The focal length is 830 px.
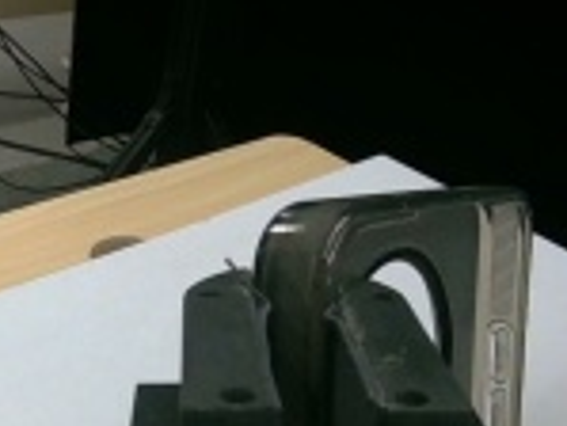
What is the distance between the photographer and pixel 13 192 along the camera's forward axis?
69.20 inches

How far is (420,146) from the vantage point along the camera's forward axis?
1287 mm

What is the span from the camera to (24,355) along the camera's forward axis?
0.397 m

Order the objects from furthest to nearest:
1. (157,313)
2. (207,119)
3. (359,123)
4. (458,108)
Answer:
(207,119), (359,123), (458,108), (157,313)

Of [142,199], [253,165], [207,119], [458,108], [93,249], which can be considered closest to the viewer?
[93,249]

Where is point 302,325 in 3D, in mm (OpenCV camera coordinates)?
(2, 14, 102)

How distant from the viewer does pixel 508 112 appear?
1.177m

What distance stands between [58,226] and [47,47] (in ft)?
5.166

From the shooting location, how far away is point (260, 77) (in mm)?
1488

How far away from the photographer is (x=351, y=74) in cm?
134.5

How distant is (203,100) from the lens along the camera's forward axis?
5.053 ft

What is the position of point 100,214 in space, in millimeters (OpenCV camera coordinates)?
(-124, 2, 554)

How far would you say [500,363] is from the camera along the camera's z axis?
14.4 cm

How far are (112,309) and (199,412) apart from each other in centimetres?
37.4

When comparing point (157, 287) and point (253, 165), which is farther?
point (253, 165)

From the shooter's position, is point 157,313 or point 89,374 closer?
point 89,374

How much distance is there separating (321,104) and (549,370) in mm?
986

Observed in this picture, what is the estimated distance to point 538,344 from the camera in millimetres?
479

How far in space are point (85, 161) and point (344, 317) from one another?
186.9 centimetres

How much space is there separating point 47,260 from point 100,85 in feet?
3.763

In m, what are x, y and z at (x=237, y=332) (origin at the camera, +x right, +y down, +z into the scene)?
(-0.005, 0.014, 0.092)

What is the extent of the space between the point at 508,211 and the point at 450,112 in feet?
3.704

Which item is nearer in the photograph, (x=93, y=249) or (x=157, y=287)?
(x=157, y=287)
